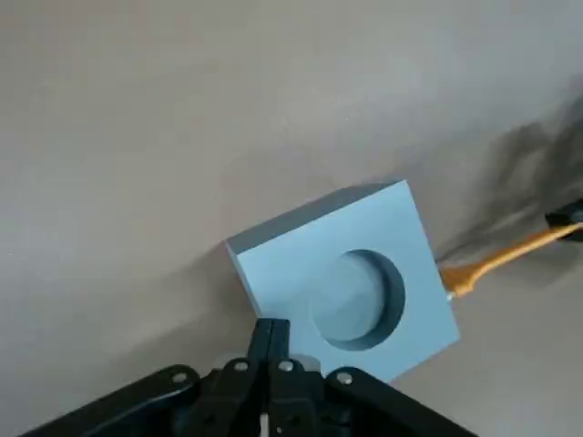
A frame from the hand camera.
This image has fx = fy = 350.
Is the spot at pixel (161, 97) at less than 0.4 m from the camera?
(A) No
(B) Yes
B
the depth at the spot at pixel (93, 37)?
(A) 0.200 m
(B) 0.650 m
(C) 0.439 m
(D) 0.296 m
A
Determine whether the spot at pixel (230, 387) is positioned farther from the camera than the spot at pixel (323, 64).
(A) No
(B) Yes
A
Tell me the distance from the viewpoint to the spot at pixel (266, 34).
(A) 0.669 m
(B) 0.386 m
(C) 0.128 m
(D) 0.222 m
D
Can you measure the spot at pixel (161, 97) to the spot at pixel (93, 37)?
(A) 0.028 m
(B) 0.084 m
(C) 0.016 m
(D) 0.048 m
D
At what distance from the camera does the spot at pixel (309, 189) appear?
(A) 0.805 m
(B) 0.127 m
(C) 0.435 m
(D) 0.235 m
D
